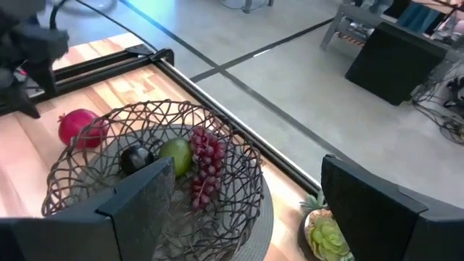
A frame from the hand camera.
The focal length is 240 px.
How far ahead along the tool axis is the basket at column 205, row 235 from the TCP (cm)? Say it as you would aloud.
Answer:
twenty-two centimetres
How far ahead along the tool axis is the dark round fruit at column 138, row 158 from the TCP (cm)? Say it as you would aloud.
Answer:
twenty-nine centimetres
How far ahead along the tool axis is the green fruit at column 176, row 148 from the TCP (cm)? Say it as you would aloud.
Answer:
twenty-nine centimetres
Camera frame question: should the TCP go up or down to point at the basket at column 205, row 235?
Answer:
down
Tell me the sideways offset of the green fruit at column 176, row 148 relative to the end effector. In cm, please. Say it as you would aloud.
Answer:
eleven centimetres left
Which way to the dark round fruit at column 138, row 158 from the tool tip, left or right?
Answer:
left
